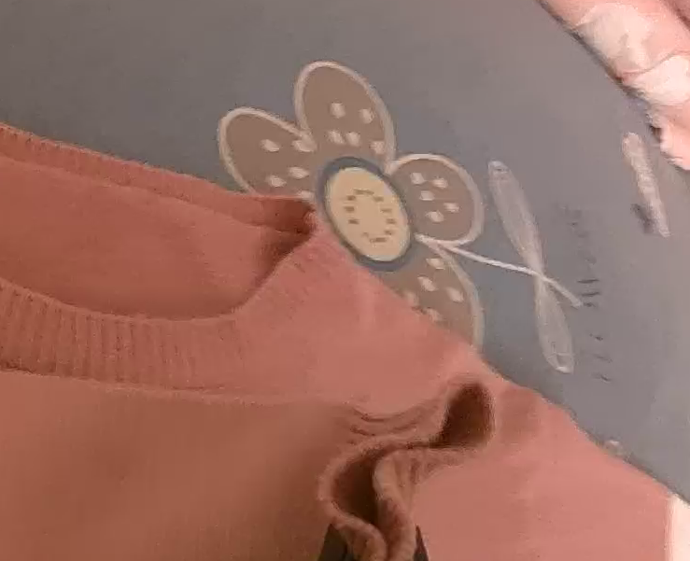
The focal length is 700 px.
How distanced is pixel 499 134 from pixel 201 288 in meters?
0.295

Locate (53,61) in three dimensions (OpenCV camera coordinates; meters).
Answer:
(-0.113, -0.089, 0.248)

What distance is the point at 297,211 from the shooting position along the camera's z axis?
0.957 feet

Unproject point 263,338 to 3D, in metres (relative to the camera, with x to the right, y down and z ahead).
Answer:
(-0.030, 0.021, 0.257)

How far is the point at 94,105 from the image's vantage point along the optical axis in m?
0.255

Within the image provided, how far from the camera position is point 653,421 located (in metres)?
0.494

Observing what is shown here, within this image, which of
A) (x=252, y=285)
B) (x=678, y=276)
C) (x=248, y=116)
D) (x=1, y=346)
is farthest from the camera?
(x=678, y=276)

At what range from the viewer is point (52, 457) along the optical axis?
0.570ft

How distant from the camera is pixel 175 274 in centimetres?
24.0

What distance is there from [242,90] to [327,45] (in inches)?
3.22

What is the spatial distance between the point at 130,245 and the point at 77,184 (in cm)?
2.8

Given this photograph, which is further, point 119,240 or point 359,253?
point 359,253

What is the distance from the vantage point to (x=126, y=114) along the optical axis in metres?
0.265

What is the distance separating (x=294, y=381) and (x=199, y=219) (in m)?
0.070

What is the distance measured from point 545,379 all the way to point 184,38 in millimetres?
276

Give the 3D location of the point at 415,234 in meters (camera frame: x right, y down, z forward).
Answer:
(0.037, -0.024, 0.368)

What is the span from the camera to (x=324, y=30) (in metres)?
0.380

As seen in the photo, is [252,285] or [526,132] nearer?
[252,285]

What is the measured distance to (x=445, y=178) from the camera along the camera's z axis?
0.404 metres

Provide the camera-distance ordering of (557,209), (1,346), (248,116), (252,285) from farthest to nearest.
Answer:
(557,209) > (248,116) > (252,285) > (1,346)

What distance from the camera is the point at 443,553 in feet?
0.921

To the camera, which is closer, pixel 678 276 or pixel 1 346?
pixel 1 346

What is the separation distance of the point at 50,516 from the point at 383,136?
27.4 cm
